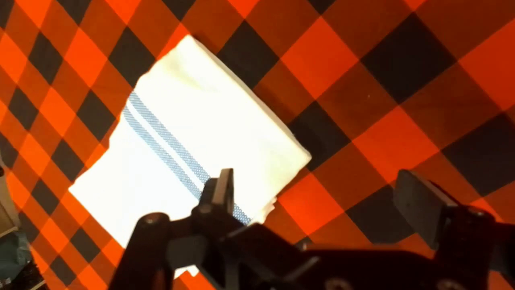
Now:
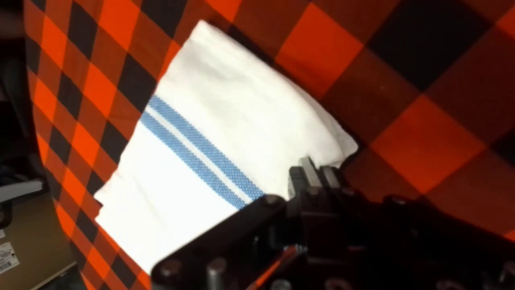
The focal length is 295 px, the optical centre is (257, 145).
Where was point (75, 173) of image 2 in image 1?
[38, 141]
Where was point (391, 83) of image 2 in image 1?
[375, 94]
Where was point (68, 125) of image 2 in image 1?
[37, 88]
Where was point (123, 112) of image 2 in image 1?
[112, 84]
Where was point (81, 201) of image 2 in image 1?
[43, 172]
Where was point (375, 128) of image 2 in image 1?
[357, 128]
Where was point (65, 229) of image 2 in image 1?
[15, 198]
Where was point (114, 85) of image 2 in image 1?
[104, 55]
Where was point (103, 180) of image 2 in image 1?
[74, 150]
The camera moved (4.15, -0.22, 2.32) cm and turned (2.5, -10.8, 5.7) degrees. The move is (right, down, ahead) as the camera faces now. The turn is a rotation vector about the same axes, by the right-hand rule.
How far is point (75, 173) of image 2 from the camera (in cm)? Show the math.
Match in image 1: (38, 141)
Lens distortion: small
Corrected for the turn = (38, 141) rotated by (-2.5, 10.8, -5.7) degrees = (115, 171)
Disparity in x = 115 − 75 = 40 px
Pixels from centre = 115 − 257 = -142 px
Depth = (focal length × move right − pixels from centre × move ahead) / disparity = (295 × 4.15 − (-142) × 2.32) / 40 = (1224.25 − (-329.44)) / 40 = 1553.69 / 40 = 38.8 cm
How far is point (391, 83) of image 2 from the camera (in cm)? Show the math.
Match in image 1: (375, 94)
Lens distortion: small
Corrected for the turn = (375, 94) rotated by (-2.5, 10.8, -5.7) degrees = (438, 87)
Disparity in x = 438 − 391 = 47 px
Pixels from centre = 438 − 257 = 181 px
Depth = (focal length × move right − pixels from centre × move ahead) / disparity = (295 × 4.15 − 181 × 2.32) / 47 = (1224.25 − 419.92) / 47 = 804.33 / 47 = 17.1 cm
